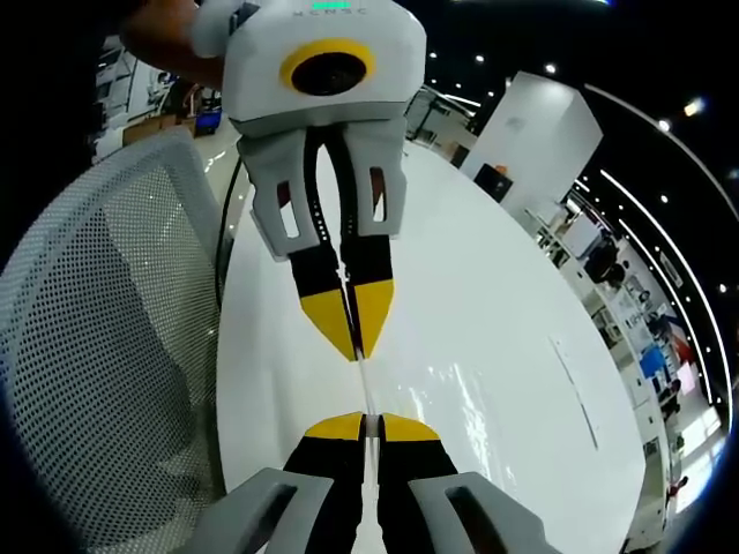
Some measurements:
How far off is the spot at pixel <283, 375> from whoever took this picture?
Looks like 18.8 centimeters.
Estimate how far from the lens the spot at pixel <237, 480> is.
11.6 centimeters or so.
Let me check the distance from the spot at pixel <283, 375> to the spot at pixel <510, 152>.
Somewhere around 289.4 centimeters.
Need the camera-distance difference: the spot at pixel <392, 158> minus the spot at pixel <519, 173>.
That's about -192.0 centimeters.
